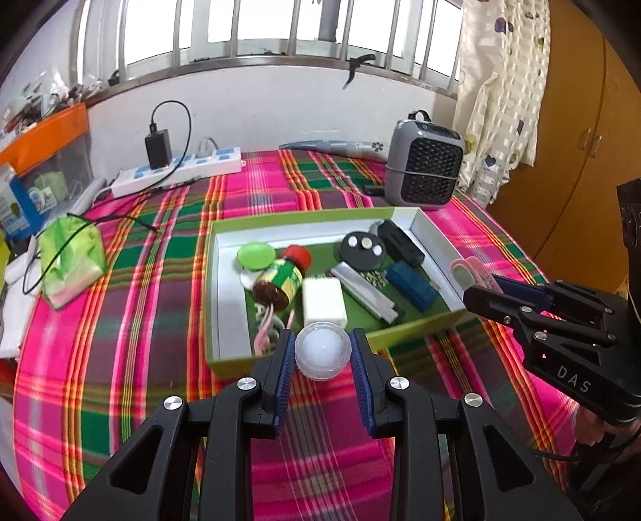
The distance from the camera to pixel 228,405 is 6.5 cm.
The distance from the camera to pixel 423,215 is 27.2 cm.
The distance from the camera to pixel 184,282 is 21.2 cm.
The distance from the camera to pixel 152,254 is 23.3 cm.
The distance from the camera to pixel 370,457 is 12.8 cm.
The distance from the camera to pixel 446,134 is 26.1 cm.
